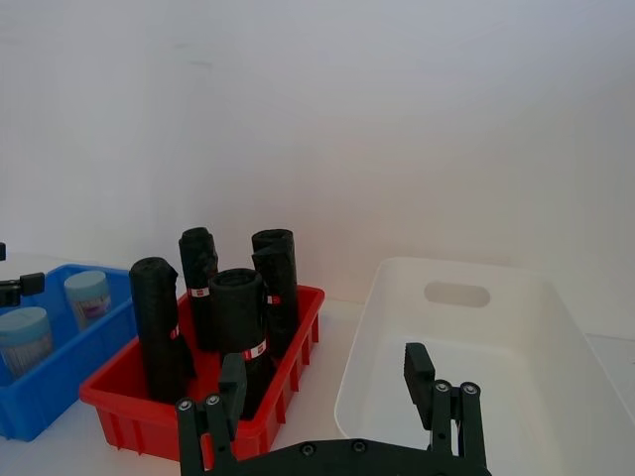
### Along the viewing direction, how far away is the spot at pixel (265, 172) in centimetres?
57.6 cm

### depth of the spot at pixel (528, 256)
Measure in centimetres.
51.5 cm

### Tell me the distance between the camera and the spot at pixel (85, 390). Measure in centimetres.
34.6 cm

